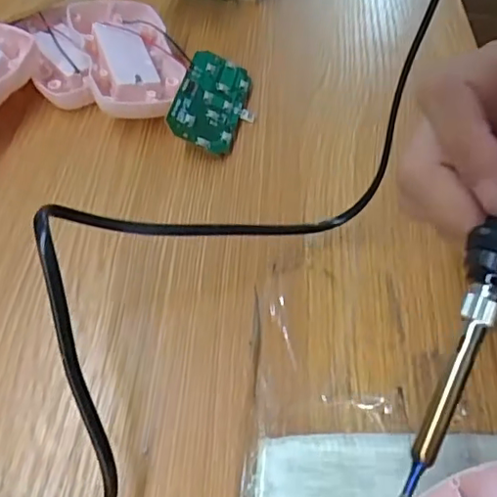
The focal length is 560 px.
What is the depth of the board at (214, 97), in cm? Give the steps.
Endpoints: (232, 62), (191, 144)
Actual size: about 5.3 cm
Size in the image = sqrt((232 - 191)^2 + (144 - 62)^2) = 92 px
Distance from the camera = focal length * actual size / size in the image = 560 * 5.3 / 92 = 32.3 cm
